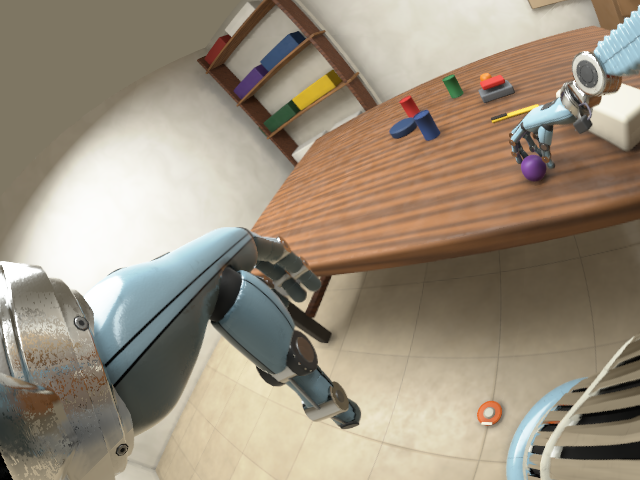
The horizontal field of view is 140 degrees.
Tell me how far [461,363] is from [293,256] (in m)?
1.123

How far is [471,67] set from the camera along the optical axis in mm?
1086

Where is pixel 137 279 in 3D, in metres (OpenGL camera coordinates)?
(-0.051, -0.011, -0.060)

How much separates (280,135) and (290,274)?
3.410 m

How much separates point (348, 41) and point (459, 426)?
341.8cm

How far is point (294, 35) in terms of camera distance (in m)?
2.124

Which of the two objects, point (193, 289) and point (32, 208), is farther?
point (32, 208)

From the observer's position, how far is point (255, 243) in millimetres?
160

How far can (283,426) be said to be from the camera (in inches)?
50.65

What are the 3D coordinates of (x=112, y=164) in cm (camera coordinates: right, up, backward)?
(-204.6, 74.5, -193.7)

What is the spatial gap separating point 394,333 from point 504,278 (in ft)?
2.140

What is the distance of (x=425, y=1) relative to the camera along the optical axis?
170.2 centimetres

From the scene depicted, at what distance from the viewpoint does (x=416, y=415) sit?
0.919 meters

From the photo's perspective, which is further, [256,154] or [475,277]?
[256,154]

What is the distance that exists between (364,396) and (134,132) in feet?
10.105

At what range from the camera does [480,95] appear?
75.8cm

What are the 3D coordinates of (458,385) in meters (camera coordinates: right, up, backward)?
(0.596, -0.626, -0.896)

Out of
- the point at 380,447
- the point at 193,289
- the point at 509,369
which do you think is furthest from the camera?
the point at 380,447

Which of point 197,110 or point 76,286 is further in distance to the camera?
point 197,110

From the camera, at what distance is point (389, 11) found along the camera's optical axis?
1.932m

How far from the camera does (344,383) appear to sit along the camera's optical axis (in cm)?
128.3

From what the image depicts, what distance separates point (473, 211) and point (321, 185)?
800 millimetres

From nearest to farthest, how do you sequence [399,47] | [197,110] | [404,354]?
[404,354] < [399,47] < [197,110]
